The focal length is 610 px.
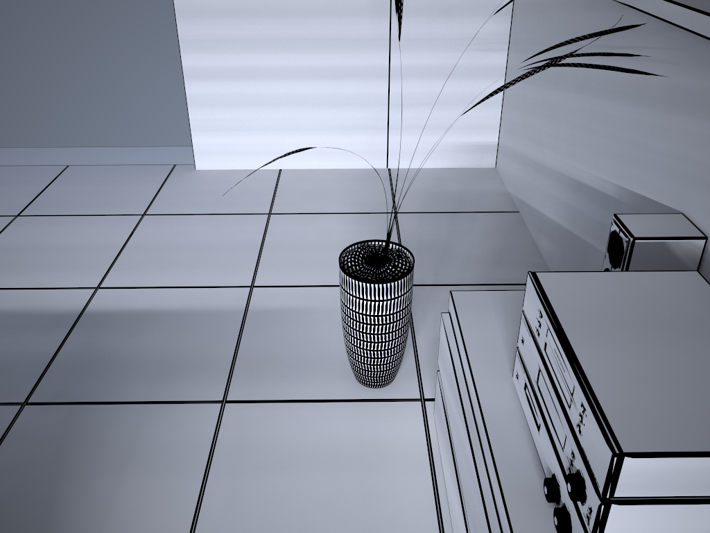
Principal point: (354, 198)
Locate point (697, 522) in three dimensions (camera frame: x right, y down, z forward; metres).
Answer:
(0.48, 0.45, 0.85)

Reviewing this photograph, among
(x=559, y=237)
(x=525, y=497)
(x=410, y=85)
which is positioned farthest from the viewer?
(x=410, y=85)

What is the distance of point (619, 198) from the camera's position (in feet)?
6.04

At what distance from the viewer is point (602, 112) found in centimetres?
196

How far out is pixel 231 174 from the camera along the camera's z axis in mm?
3338

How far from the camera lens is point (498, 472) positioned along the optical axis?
1097 millimetres

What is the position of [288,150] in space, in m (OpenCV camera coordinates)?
(-0.37, -0.26, 3.35)

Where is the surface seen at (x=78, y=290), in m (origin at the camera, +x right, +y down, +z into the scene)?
(-1.08, 0.36, 2.37)

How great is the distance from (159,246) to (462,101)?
66.6 inches

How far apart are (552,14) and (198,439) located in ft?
6.57

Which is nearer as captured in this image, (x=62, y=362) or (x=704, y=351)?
(x=704, y=351)

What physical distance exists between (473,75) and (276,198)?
3.92 ft

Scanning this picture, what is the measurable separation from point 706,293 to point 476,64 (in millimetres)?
2209

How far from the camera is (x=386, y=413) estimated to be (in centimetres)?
181

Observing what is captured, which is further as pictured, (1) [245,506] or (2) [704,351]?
(1) [245,506]

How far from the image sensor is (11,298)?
2331 millimetres

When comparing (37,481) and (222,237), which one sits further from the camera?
(222,237)

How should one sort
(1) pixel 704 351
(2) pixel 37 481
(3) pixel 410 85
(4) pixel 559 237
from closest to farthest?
1. (1) pixel 704 351
2. (2) pixel 37 481
3. (4) pixel 559 237
4. (3) pixel 410 85

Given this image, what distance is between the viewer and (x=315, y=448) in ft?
5.57

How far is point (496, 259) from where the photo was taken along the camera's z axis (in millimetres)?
2563

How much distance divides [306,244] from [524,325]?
1.57 m

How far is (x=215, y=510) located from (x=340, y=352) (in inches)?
25.9

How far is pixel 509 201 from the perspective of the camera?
3036 millimetres
